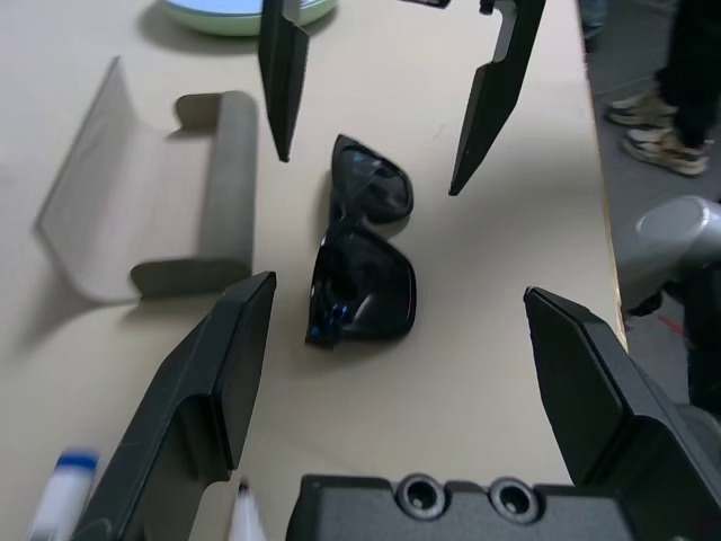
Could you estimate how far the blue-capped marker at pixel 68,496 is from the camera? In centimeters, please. 15.7 centimeters.
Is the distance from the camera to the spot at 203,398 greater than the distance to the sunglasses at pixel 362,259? No.
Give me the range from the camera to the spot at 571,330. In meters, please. 0.098 meters.
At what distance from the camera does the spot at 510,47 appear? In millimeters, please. 164 millimeters.
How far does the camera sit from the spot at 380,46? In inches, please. 15.9 inches.
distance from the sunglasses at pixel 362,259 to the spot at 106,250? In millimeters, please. 141 millimeters.
